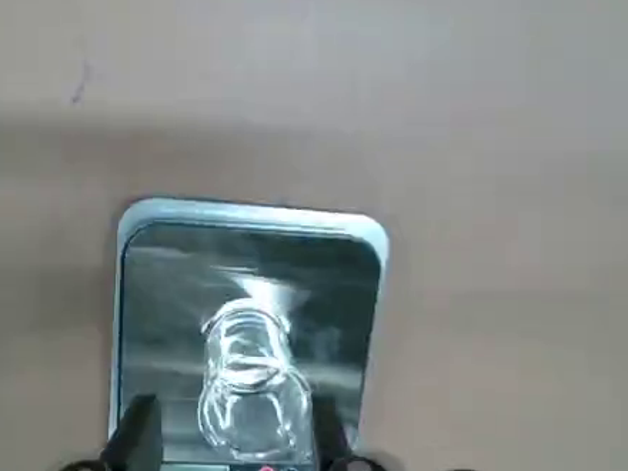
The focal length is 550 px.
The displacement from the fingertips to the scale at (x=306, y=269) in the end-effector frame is 2.8 cm to the right, 1.4 cm up and 13.7 cm forward.
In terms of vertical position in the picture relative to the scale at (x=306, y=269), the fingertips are further down.
